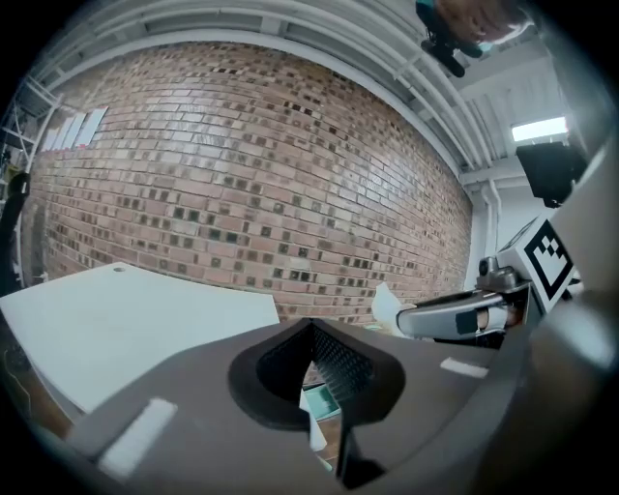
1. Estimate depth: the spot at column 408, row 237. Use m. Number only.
0.975
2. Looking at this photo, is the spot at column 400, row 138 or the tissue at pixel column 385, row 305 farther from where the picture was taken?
spot at column 400, row 138
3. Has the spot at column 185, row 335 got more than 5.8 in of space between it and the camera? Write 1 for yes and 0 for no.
1
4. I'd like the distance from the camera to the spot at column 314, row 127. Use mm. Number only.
666
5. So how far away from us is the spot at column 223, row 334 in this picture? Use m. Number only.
0.314
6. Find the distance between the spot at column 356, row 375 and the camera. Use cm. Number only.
5.8
